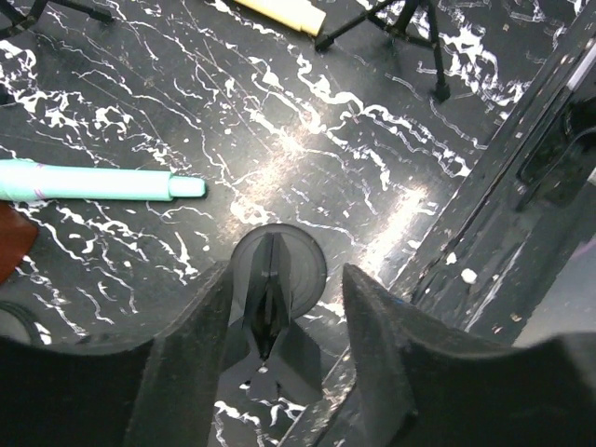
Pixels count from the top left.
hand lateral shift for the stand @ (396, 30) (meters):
right 0.120
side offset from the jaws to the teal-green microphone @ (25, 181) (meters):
left 0.274
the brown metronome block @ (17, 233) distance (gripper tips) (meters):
0.375
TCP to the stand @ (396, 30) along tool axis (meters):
0.351
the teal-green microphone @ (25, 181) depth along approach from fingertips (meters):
0.193
